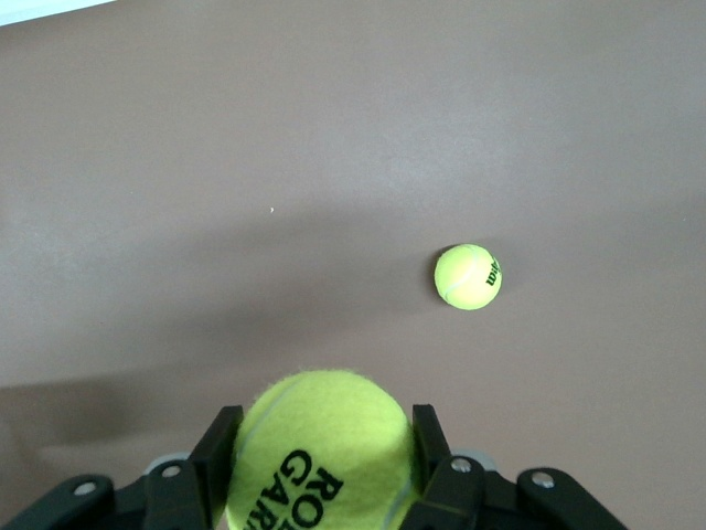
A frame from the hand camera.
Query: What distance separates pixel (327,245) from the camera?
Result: 47.3cm.
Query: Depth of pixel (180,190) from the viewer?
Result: 46.3cm.
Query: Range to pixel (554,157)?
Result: 45.9cm.
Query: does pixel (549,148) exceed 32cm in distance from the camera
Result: Yes.
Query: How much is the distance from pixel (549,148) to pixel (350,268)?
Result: 25.2cm.
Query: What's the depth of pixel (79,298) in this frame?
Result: 48.2cm.
